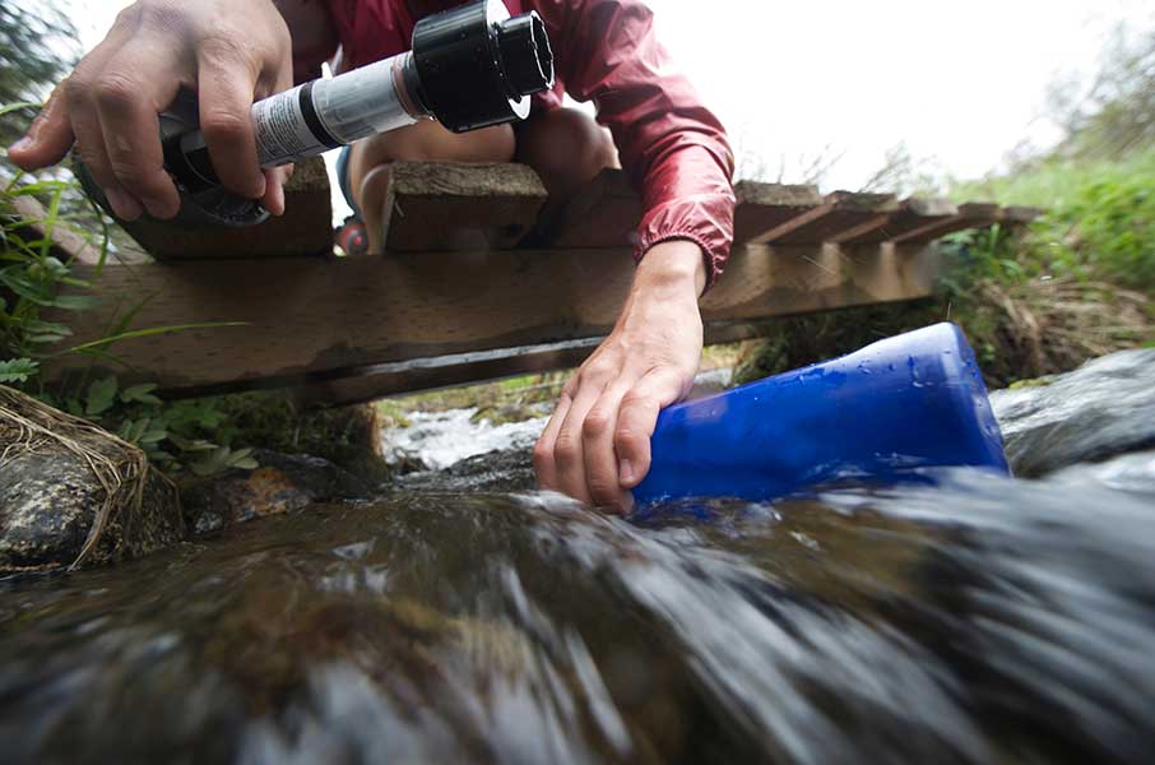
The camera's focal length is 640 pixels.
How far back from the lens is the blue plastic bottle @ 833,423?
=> Maybe 15.3 in.
